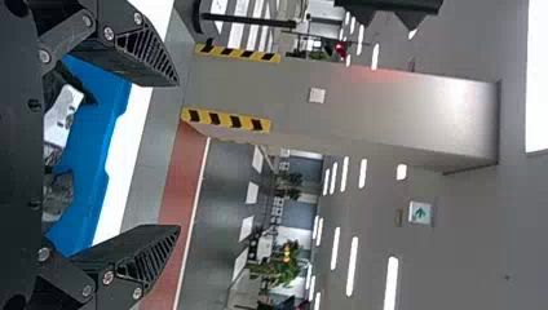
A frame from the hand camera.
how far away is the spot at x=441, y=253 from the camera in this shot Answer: 2.9 m
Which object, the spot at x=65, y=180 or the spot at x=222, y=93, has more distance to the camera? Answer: the spot at x=222, y=93
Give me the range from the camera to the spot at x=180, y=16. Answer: 2.2 m
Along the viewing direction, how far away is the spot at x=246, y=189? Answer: 6.6 m
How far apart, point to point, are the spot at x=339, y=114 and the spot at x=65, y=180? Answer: 2.2 m
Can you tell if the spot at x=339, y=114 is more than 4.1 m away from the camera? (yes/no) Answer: no
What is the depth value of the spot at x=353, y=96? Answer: 2.4 m
